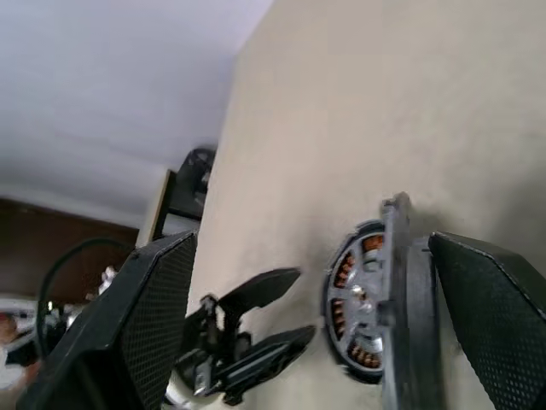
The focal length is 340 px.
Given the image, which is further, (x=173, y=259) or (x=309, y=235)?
(x=309, y=235)

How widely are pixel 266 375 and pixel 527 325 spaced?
0.591 ft

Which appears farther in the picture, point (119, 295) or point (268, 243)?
point (268, 243)

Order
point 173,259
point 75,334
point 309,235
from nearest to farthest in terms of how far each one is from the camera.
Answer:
point 75,334, point 173,259, point 309,235

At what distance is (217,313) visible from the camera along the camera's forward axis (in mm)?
260

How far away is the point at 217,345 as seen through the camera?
0.784ft

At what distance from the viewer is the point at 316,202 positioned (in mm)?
318

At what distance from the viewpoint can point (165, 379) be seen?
75 mm

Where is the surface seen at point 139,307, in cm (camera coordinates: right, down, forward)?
(-2.4, 1.9, 6.2)

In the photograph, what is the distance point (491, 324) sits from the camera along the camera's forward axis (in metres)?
0.071

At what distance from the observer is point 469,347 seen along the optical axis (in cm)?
7.9

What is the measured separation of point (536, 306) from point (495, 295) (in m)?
0.010

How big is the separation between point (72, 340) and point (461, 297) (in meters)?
0.086

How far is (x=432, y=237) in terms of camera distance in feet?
0.323

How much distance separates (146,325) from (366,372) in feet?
0.454

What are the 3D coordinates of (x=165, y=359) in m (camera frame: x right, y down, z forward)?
(-0.023, 0.034, 0.074)

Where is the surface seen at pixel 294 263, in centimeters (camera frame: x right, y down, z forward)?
(2.5, 5.5, 32.1)

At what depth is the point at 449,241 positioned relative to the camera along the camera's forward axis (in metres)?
0.089

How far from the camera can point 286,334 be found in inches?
8.50

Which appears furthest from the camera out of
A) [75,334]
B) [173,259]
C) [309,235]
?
[309,235]

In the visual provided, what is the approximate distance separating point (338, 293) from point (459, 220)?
0.082 meters

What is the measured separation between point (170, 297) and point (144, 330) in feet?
0.047
